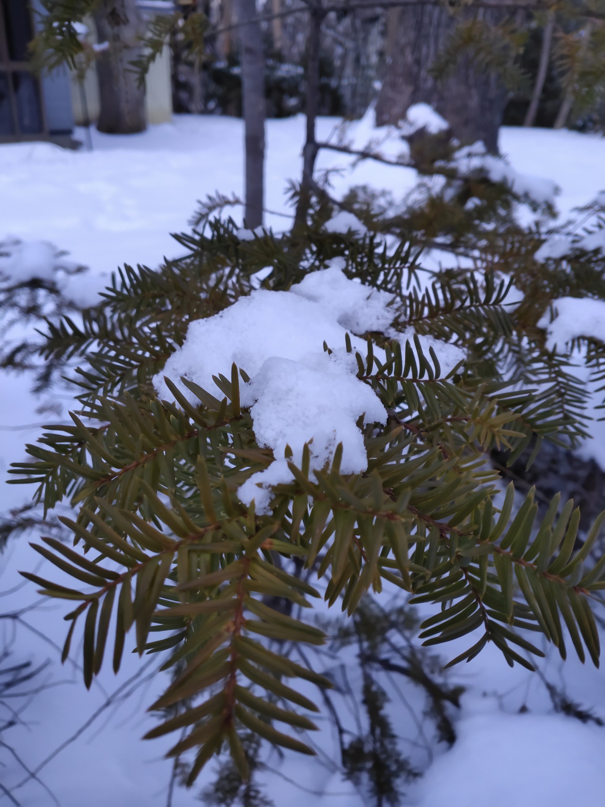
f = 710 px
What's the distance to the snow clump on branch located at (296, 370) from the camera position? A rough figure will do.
The picture puts the snow clump on branch located at (296, 370) at a depth of 322 mm.

